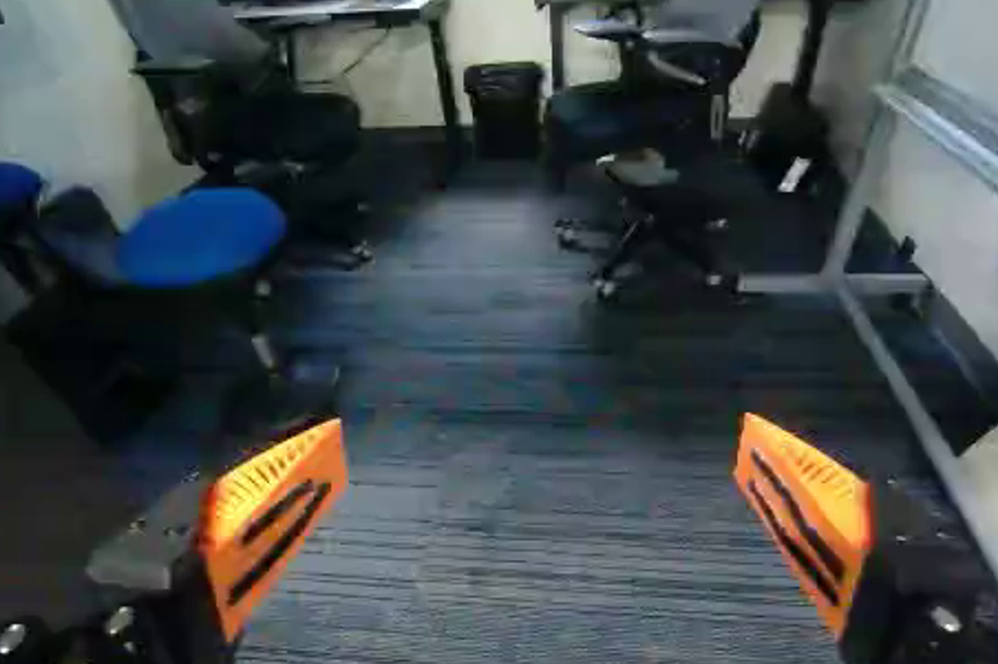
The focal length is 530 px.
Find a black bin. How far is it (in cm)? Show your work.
Position in the image: (506, 113)
Edges: (503, 62), (503, 159)
Span in the image = 159 − 62 = 97 px
Real span ≈ 43.5 cm
Distance = focal length × real span ÷ span in the image = 530 × 43.5 ÷ 97 = 237.7 cm
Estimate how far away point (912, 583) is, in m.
0.111
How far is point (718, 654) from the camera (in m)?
0.908
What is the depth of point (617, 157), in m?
1.552
